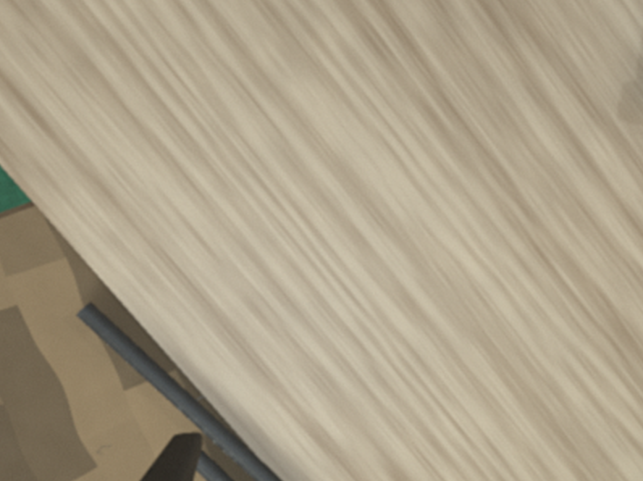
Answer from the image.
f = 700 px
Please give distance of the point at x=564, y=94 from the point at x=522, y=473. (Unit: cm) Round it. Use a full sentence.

The actual distance between the point at x=564, y=94 and the point at x=522, y=473 is close to 13 cm.

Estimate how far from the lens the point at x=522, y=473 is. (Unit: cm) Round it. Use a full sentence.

From the viewpoint of this photo, the point at x=522, y=473 is 23 cm away.

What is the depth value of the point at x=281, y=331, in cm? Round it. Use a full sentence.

In this image, the depth of the point at x=281, y=331 is roughly 23 cm.

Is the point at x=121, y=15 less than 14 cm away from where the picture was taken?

no

